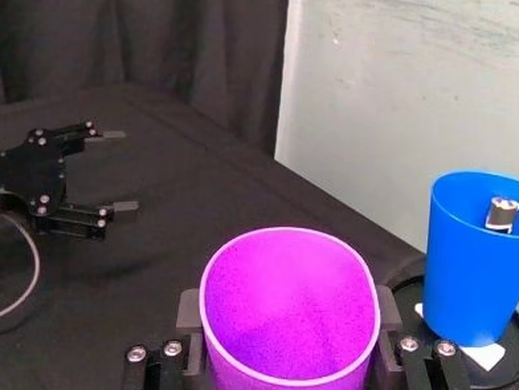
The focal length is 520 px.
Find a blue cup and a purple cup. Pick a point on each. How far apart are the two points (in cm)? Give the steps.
Blue cup: pixel (481, 269), depth ≈ 25.4 cm
Purple cup: pixel (290, 309), depth ≈ 17.1 cm
Gap in the image plane ≈ 10.1 cm
Depth gap = 25.4 − 17.1 = 8.3 cm
Total distance = √(gap in the image plane² + depth gap²) = √(10.1² + 8.3²) = 13.1 cm
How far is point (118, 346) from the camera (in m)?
0.397
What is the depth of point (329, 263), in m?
0.162
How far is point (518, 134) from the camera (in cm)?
71.1
